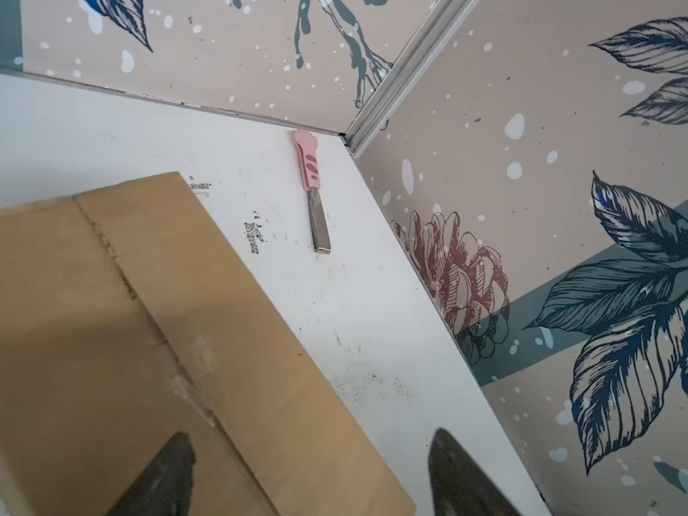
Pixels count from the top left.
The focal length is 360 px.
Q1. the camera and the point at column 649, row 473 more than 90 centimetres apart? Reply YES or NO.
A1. NO.

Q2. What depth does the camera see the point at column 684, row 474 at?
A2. Approximately 47.4 centimetres.

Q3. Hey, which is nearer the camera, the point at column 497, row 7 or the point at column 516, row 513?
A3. The point at column 516, row 513.

